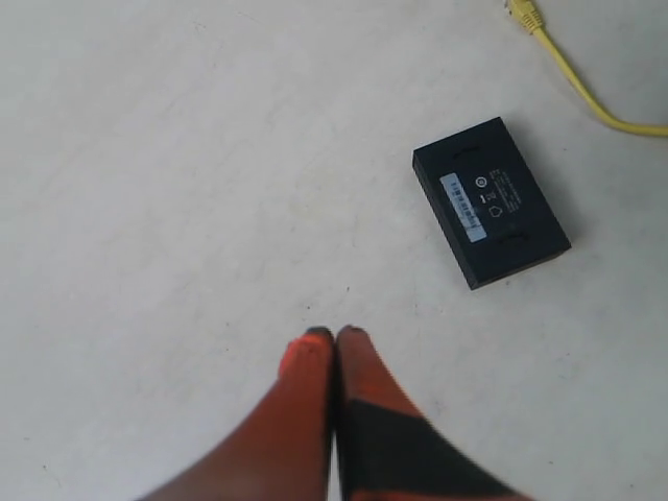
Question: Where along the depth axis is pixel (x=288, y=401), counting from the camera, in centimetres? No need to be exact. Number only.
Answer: 8

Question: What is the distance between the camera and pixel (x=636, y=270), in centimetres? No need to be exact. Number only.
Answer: 28

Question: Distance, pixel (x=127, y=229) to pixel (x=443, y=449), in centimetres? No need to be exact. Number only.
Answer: 28

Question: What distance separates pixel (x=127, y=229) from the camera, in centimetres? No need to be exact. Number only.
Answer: 31

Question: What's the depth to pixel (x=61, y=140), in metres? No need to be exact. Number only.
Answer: 0.33

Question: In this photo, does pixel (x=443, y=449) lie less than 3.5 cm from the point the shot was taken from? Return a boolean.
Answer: false

